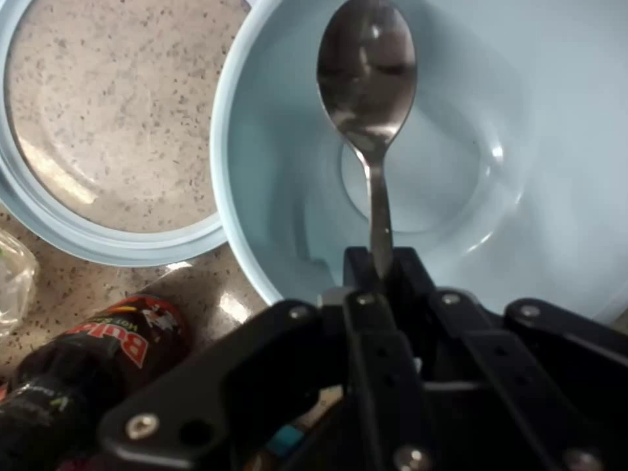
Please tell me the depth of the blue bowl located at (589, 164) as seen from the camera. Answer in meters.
About 0.211 meters
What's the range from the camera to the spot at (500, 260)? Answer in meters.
About 0.241 meters
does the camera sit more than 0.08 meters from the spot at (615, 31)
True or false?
True
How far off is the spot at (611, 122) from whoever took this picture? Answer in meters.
About 0.200 meters
